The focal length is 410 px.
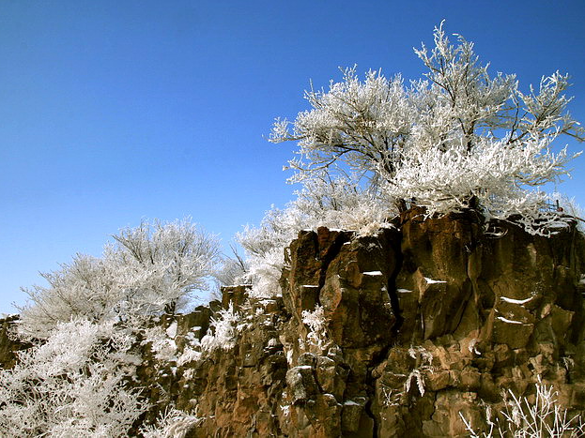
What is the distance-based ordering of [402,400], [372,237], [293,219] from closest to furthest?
1. [402,400]
2. [372,237]
3. [293,219]

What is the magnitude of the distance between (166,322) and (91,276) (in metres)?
7.22

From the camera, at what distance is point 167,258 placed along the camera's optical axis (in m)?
24.2

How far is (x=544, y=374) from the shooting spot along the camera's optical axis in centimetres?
855

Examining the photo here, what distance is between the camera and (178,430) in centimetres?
1272

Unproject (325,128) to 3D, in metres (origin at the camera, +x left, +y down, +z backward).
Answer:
(-1.09, -2.99, -13.54)

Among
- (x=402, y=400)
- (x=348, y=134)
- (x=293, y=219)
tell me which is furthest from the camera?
(x=293, y=219)

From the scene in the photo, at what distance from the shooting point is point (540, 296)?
902cm

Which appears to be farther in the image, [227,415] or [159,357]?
[159,357]

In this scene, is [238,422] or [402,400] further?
[238,422]

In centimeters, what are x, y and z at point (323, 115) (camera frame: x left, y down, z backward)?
(-103, -344, -1362)

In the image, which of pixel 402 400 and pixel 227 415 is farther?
pixel 227 415

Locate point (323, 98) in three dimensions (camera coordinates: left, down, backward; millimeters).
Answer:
(-1026, -3971, -13500)

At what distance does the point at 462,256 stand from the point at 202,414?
9.28m

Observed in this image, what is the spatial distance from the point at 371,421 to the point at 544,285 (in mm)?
4907

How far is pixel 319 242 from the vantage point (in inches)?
421

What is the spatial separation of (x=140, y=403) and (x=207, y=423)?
3585 mm

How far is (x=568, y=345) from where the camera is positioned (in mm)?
8958

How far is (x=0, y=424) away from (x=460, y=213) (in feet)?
61.0

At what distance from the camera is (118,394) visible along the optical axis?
14.9 m

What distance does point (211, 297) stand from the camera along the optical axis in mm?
25151

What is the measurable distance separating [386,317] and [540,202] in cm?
460

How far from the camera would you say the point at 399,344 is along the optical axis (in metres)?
9.45
